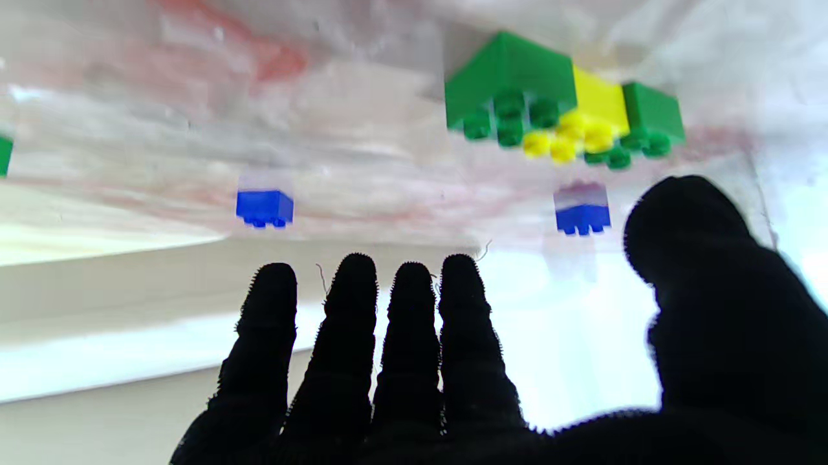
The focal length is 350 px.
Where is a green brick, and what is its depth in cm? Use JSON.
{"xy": [513, 86], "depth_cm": 11.2}
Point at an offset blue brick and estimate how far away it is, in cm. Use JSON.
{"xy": [262, 205], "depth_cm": 25.8}
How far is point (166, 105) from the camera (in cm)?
14.6
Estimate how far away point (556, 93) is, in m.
0.120
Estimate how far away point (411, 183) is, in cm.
24.9
